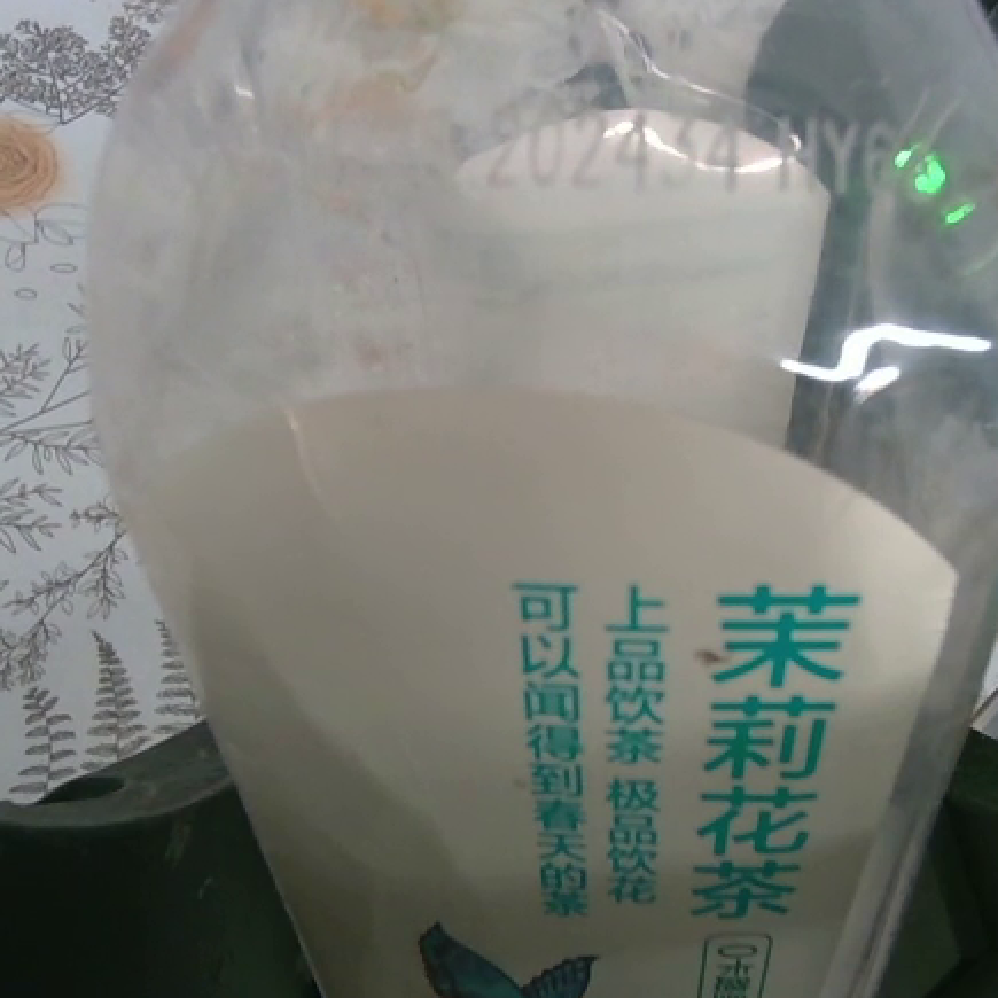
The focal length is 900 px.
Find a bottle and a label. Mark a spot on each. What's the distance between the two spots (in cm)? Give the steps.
Bottle: at (574, 315), depth ≈ 5.7 cm
Label: at (565, 671), depth ≈ 6.4 cm
Offset in the image plane ≈ 2.4 cm
Depth offset = 6.4 - 5.7 = 0.7 cm
Straight-line distance = sqrt(offset in the image plane^2 + depth offset^2) = sqrt(2.4^2 + 0.7^2) = 2.5 cm
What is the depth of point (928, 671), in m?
0.067
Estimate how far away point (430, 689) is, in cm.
6.5
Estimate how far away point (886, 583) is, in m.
0.062
